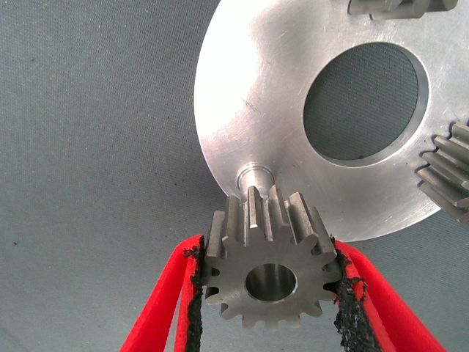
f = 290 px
Weighing the bare peg at (255, 176) against the gear at (271, 250) for camera distance, the nearer is the gear.
The width of the gear at (271, 250) is 3.9 cm.
Straight-line distance, the bare peg at (255, 176) to the gear at (271, 250): 5.0 cm.
